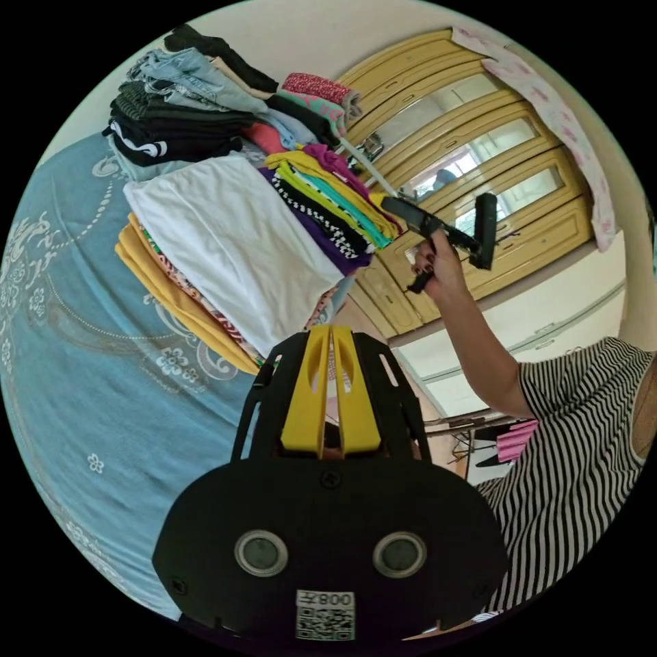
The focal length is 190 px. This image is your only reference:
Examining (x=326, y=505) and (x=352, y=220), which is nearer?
(x=326, y=505)

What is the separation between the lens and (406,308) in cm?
198.0

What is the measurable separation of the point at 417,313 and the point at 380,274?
0.59 m

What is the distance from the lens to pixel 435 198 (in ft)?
3.85

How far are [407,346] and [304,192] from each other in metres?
1.98

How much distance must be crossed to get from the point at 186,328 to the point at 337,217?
0.53m

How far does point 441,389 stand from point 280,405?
9.447ft

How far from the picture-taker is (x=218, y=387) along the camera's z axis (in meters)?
0.31

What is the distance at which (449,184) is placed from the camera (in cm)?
106.4

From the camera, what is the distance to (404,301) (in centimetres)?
193.9

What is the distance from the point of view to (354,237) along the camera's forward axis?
587 millimetres

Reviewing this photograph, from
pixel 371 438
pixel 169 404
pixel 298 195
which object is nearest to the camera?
pixel 371 438

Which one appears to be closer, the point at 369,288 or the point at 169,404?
the point at 169,404

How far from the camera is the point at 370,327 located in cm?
220.2

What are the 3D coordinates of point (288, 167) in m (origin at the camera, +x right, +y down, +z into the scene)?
(-0.137, -0.544, 0.476)

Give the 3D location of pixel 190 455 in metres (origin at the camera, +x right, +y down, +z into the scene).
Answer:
(-0.241, 0.208, 0.238)

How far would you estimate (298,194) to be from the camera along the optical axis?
534 mm

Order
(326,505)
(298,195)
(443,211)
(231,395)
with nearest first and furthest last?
(326,505)
(231,395)
(298,195)
(443,211)

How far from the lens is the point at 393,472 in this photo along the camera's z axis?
0.05 metres

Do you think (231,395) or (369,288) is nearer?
(231,395)

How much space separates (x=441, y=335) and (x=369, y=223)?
169.4 cm

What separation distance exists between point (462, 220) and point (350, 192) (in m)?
1.35

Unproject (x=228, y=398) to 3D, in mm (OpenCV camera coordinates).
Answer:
(-189, 119, 318)
